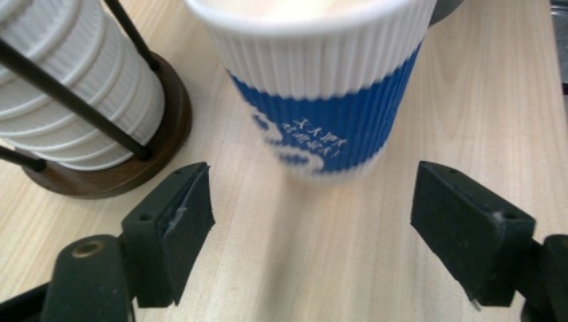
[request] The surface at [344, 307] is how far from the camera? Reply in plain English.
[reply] Seen from the camera, the surface at [344, 307] lies at a depth of 148 millimetres.
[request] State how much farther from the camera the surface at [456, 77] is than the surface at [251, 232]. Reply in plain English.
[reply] The offset in depth of the surface at [456, 77] relative to the surface at [251, 232] is 34 millimetres.
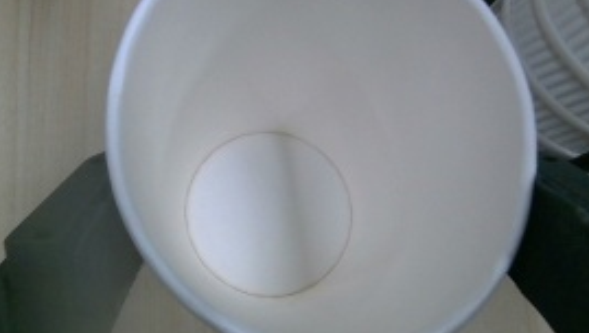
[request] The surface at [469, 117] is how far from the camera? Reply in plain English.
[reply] Seen from the camera, the surface at [469, 117] lies at a depth of 90 millimetres.
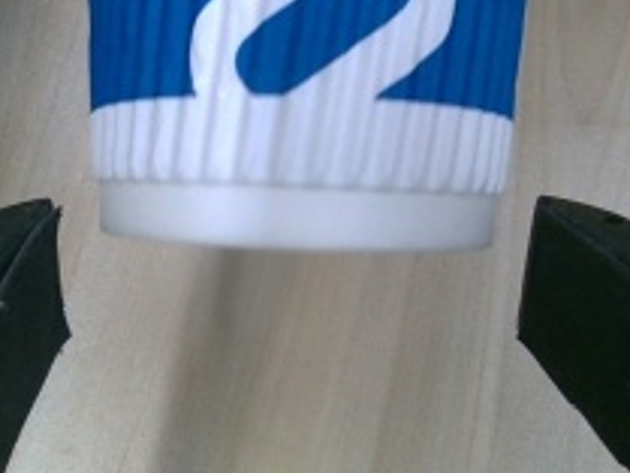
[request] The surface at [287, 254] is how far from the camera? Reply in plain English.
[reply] Seen from the camera, the surface at [287, 254] lies at a depth of 167 millimetres.
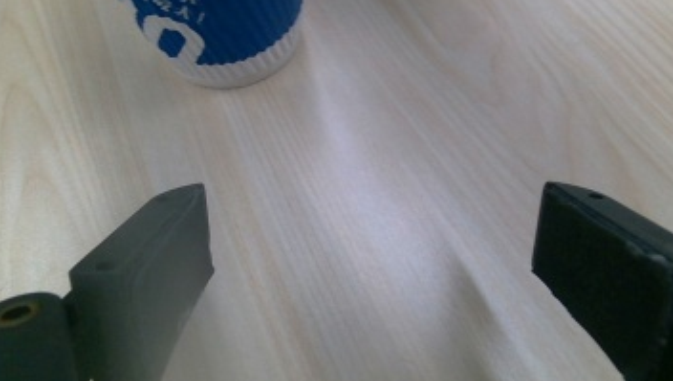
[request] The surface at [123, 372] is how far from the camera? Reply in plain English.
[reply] Seen from the camera, the surface at [123, 372] lies at a depth of 66 millimetres.
